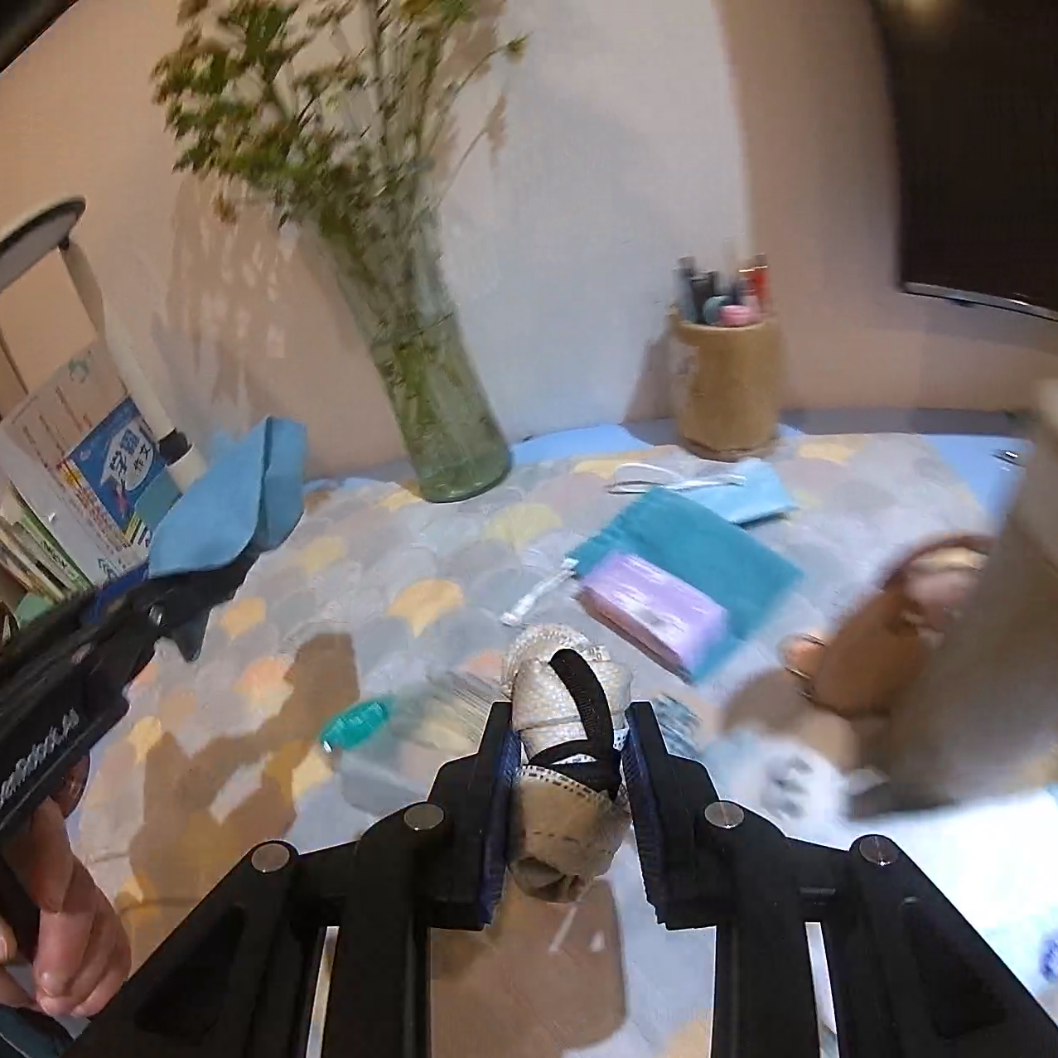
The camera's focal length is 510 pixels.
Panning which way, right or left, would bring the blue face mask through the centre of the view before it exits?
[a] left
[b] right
b
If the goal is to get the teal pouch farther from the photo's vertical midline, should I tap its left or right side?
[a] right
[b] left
b
